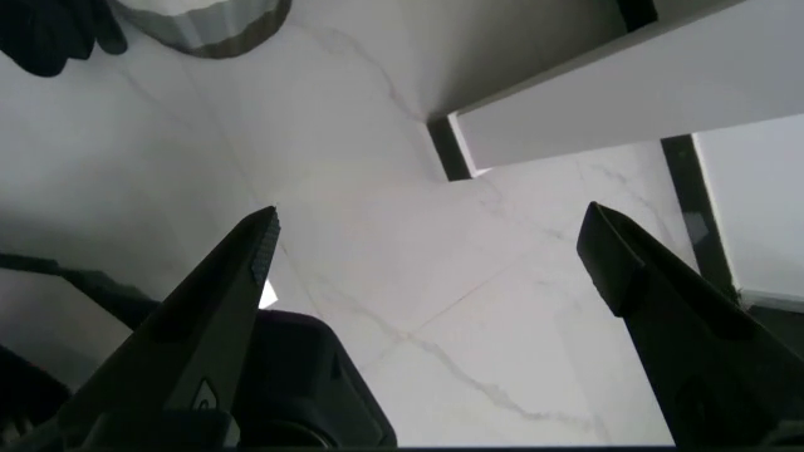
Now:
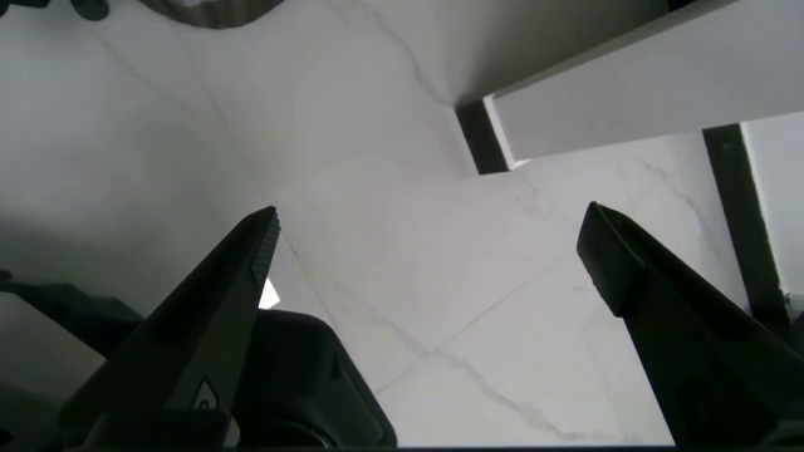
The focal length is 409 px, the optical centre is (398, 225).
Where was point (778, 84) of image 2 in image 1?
[654, 114]
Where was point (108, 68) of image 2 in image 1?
[126, 94]
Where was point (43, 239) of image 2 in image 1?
[72, 236]
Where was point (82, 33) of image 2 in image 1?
[106, 67]
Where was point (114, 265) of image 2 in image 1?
[130, 259]
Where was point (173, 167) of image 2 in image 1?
[180, 176]
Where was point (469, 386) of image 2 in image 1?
[439, 368]
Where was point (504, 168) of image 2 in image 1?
[468, 176]
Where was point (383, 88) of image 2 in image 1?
[362, 106]
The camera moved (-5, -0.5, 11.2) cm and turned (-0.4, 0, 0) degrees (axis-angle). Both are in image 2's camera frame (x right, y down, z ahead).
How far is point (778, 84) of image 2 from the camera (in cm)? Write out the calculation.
Same point in image 1: (654, 114)
Lens distortion: too large to triangulate
Estimated depth ≈ 39.1 cm
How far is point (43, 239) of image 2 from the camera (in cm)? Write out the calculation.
Same point in image 1: (72, 236)
Lens distortion: small
Corrected for the turn = (72, 236) rotated by (0.4, 0, 0) degrees = (72, 233)
Disparity in x = 72 - 43 = 29 px
Pixels from centre = 72 - 398 = -326 px
Depth = (focal length · move right - pixels from centre · move ahead) / disparity = (409 · (-5) - (-326) · 11.2) / 29 = (-2045 - (-3651.2)) / 29 = 1606.2 / 29 = 55.4 cm
